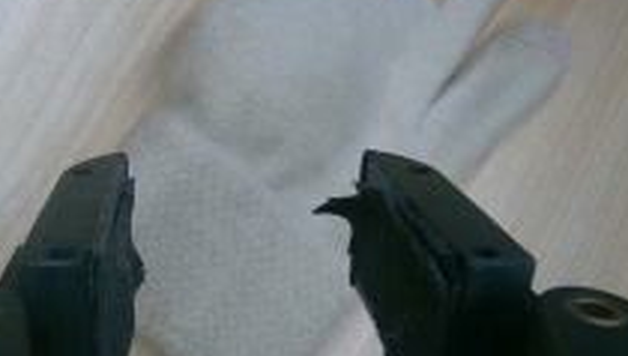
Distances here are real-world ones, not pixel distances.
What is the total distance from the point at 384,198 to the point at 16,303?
0.182ft

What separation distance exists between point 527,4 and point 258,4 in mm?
113

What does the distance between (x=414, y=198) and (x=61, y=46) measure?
5.23 inches

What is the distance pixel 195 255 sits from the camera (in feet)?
0.536

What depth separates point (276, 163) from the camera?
0.570 feet

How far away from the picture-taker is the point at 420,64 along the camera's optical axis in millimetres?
212

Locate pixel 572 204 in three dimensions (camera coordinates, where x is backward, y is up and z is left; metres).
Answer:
(-0.228, -0.009, -0.082)

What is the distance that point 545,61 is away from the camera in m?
0.227

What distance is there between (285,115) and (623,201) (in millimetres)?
127

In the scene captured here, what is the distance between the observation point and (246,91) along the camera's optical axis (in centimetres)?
16.8

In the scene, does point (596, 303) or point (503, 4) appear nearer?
point (596, 303)

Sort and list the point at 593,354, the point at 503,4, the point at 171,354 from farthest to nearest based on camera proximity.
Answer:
the point at 503,4
the point at 171,354
the point at 593,354

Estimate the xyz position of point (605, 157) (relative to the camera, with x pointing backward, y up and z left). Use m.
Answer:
(-0.237, 0.006, -0.095)

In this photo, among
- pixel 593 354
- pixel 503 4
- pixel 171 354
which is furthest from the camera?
pixel 503 4

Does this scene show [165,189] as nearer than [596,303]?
No

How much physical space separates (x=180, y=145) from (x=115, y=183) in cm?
7.2

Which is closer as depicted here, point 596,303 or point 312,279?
point 596,303

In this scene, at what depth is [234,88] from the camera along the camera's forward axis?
0.166m

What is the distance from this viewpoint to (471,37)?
224 mm

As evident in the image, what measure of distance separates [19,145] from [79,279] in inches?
4.67

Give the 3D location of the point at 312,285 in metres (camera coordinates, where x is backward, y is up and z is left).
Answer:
(-0.175, -0.029, 0.001)

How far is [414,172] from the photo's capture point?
0.105 metres

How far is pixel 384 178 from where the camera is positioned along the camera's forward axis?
10.3cm
